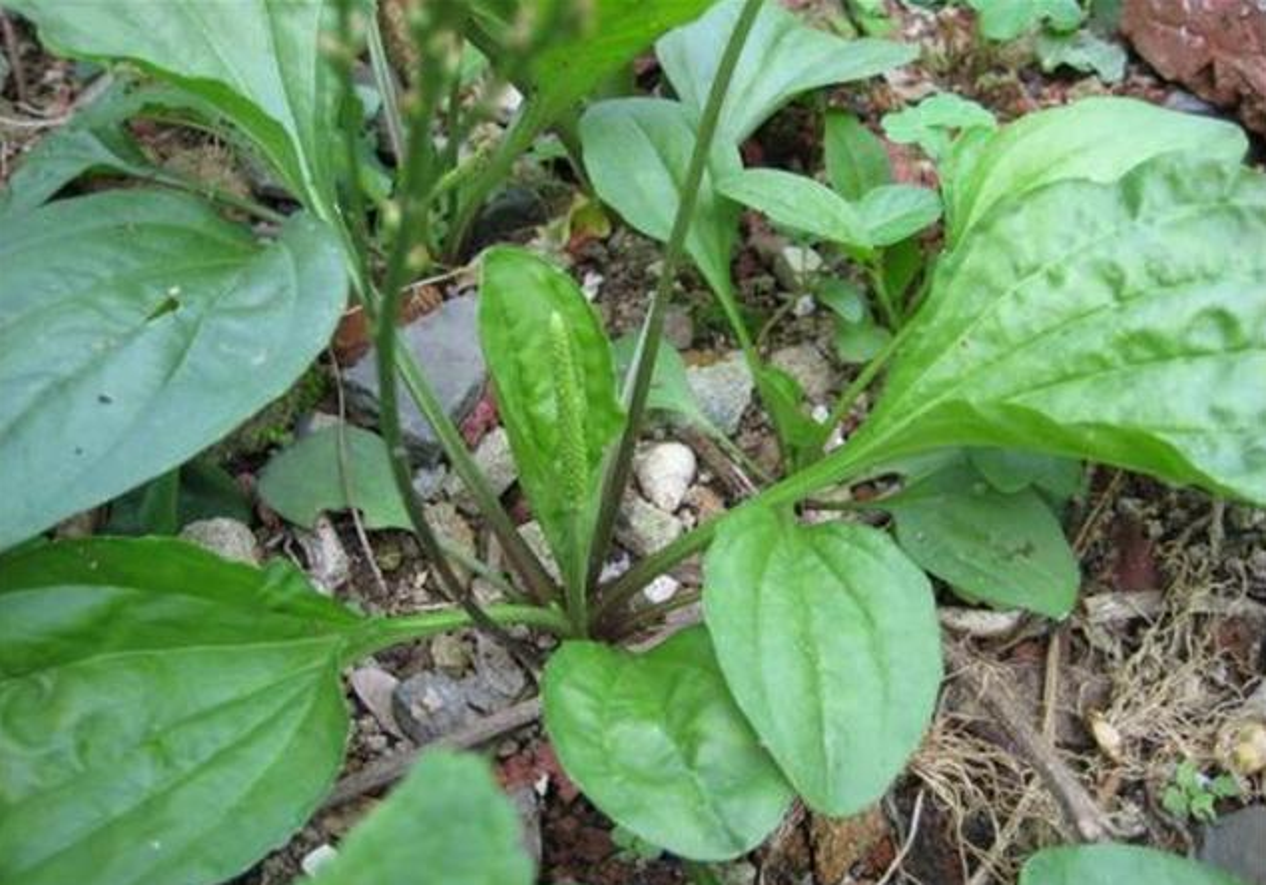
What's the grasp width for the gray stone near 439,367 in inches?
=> The real-world width of the gray stone near 439,367 is close to 1.0 inches.
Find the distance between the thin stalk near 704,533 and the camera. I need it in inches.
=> The depth of the thin stalk near 704,533 is 21.2 inches.
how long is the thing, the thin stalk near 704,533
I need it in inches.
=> The longest visible dimension of the thin stalk near 704,533 is 2.7 inches.
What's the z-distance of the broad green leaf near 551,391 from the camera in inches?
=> The broad green leaf near 551,391 appears at a camera distance of 21.2 inches.
